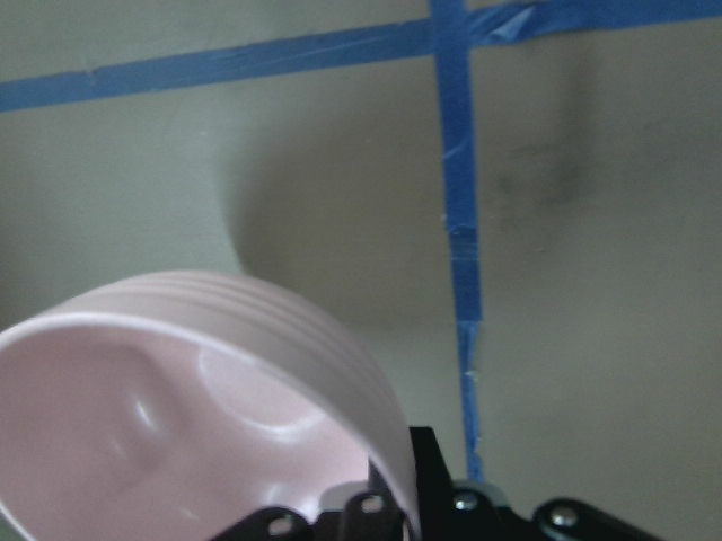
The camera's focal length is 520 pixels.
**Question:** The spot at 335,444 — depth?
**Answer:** 18.1 centimetres.

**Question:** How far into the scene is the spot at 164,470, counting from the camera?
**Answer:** 18.3 centimetres.

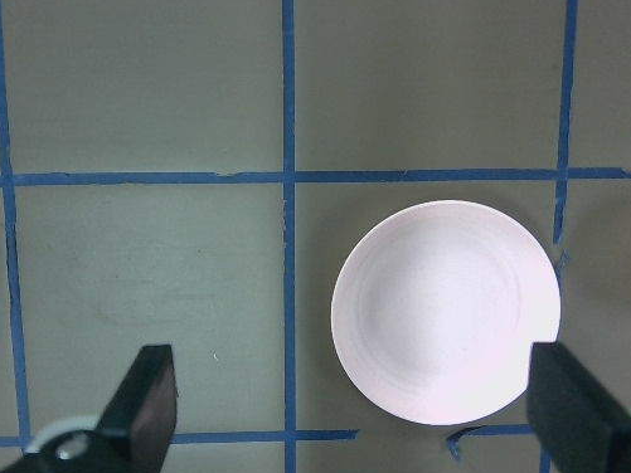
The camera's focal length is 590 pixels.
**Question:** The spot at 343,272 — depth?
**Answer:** 49.8 centimetres.

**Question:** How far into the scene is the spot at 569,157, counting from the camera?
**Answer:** 51.8 centimetres.

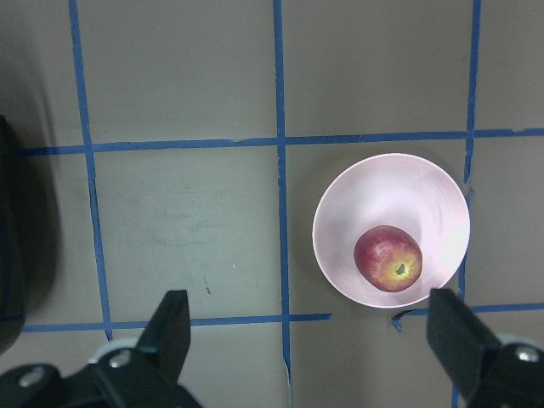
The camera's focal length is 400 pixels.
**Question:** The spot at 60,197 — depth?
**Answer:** 50.1 centimetres.

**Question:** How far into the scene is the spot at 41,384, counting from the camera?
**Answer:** 9.0 centimetres.

